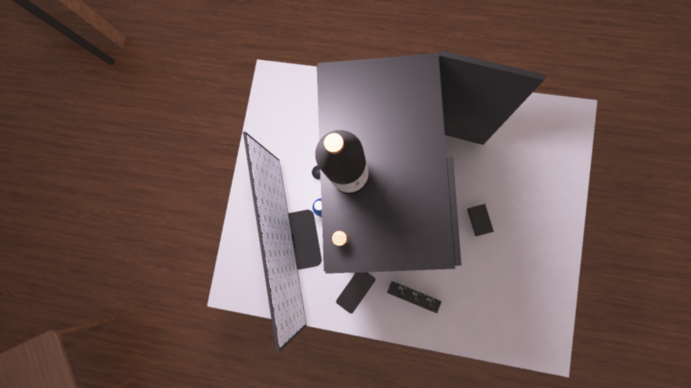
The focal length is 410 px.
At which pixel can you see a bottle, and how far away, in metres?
[342, 161], 0.698 metres

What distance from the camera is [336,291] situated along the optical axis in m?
1.539

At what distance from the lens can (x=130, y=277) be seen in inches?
99.91

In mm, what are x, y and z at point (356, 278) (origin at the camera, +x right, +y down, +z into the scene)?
(42, 314, 1530)

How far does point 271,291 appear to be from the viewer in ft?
3.653

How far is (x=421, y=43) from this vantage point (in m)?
2.550

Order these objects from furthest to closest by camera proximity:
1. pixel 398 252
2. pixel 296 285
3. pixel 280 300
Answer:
1. pixel 296 285
2. pixel 280 300
3. pixel 398 252

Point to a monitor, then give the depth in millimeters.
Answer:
(281,242), 1322 millimeters

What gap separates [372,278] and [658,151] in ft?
6.348

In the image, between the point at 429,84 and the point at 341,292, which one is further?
the point at 341,292

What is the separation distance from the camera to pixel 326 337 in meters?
2.375

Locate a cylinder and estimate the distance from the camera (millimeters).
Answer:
(340, 238), 905 millimeters

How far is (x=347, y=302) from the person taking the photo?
1.522 metres

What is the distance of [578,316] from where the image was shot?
2.258 meters

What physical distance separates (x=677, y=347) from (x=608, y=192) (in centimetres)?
88.5

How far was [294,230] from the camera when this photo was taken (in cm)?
157.4

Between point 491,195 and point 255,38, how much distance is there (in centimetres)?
189.3

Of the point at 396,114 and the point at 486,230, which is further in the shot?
the point at 486,230

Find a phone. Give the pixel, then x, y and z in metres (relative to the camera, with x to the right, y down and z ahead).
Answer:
(355, 291), at (0.036, 0.361, 1.524)

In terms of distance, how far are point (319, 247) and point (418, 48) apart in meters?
1.582

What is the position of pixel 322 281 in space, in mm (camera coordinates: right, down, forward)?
(-86, 329, 1549)
